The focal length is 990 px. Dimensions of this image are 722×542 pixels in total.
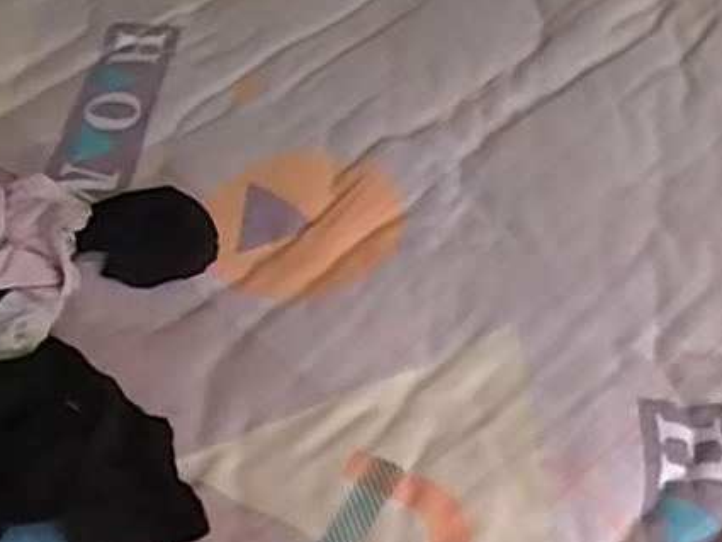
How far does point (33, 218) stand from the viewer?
0.704 m

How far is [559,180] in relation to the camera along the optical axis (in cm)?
83.2

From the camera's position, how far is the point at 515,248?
79.4 centimetres

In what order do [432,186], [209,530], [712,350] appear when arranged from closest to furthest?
[209,530]
[712,350]
[432,186]

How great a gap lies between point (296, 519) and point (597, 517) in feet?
0.620

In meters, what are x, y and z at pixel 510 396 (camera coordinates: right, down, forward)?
(0.099, 0.086, 0.698)

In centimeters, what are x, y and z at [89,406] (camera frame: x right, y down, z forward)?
(-17.9, 9.0, 63.6)

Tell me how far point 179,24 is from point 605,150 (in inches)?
15.88

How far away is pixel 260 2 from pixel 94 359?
461 mm

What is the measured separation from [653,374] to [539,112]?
270 mm

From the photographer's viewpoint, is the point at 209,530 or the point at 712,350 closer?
the point at 209,530

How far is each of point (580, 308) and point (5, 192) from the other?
431 mm

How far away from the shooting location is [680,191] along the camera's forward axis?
2.770 feet

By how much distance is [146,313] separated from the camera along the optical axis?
0.716 meters

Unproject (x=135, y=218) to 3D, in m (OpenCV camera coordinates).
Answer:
(-0.172, -0.041, 0.747)

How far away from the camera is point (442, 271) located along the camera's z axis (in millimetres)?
767

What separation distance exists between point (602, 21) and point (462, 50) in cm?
13.5

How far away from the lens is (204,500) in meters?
0.621

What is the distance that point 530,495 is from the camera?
65.1 centimetres

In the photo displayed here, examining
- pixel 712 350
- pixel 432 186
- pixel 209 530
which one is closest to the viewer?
pixel 209 530

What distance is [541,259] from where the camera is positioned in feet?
2.585

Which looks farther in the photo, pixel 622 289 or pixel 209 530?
pixel 622 289
